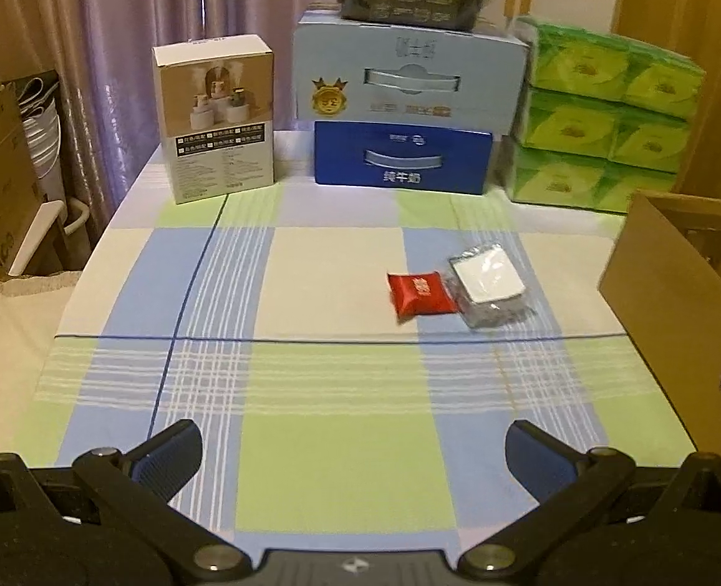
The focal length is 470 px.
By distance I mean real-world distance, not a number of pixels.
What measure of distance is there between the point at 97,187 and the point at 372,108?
1358 mm

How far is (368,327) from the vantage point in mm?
412

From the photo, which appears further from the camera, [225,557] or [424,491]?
[424,491]

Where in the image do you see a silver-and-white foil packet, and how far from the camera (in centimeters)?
(490,283), 41.9 centimeters

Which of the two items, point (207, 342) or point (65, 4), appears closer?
point (207, 342)

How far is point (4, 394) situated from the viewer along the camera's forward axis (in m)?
0.607

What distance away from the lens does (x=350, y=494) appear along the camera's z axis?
29.2cm

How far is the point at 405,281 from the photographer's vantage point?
423 mm

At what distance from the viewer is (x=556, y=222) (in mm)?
572

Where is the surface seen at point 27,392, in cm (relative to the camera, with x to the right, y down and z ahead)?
(-55.5, 16.0, 61.7)

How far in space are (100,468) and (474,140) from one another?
1.845 feet

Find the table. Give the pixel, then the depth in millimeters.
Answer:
(247, 286), 441 millimeters

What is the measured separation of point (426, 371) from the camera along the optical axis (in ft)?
1.247

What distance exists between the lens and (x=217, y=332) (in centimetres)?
39.5

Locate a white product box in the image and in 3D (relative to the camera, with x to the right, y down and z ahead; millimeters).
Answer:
(214, 119), at (-166, -201, 492)

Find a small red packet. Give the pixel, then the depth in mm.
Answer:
(419, 297), 417 mm

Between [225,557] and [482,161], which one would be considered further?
[482,161]

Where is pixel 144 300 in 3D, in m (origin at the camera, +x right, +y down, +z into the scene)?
(-0.209, 0.006, 0.417)

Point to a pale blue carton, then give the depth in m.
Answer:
(409, 72), 0.497 m

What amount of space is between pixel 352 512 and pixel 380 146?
0.430 meters

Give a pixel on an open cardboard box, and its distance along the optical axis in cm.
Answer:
[689, 312], 33.1 cm

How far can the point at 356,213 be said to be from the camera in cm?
55.0

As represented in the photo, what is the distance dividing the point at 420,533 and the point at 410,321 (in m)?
0.200
